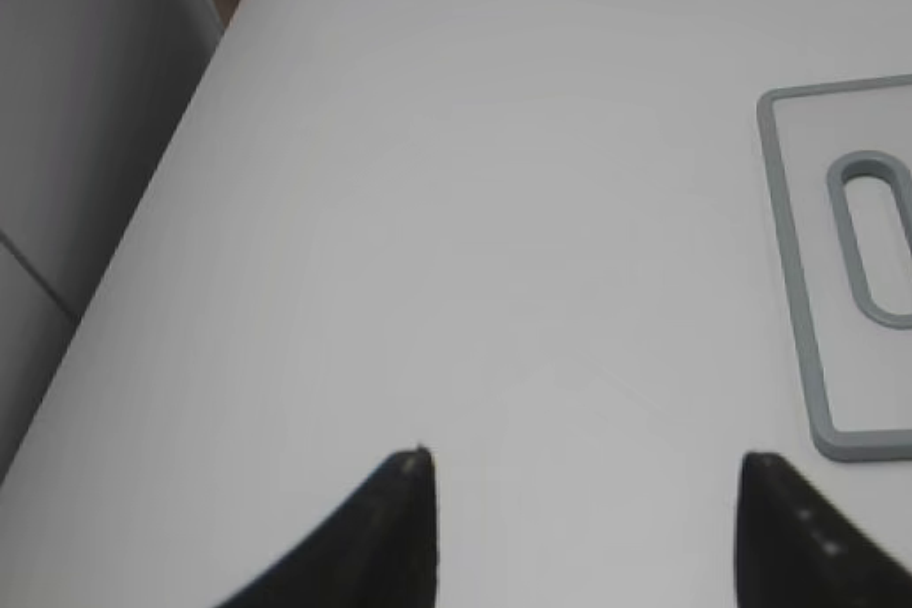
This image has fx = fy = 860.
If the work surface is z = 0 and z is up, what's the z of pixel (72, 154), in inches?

1.3

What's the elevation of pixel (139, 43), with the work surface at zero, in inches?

0.9

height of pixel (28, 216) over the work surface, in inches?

1.6

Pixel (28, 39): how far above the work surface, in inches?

3.6

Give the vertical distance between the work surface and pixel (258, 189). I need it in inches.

0.0

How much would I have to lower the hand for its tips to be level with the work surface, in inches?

8.6

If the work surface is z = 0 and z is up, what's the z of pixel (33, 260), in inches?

1.0

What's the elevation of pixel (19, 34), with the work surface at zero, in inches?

3.8

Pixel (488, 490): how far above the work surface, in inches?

0.0

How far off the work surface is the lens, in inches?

13.0

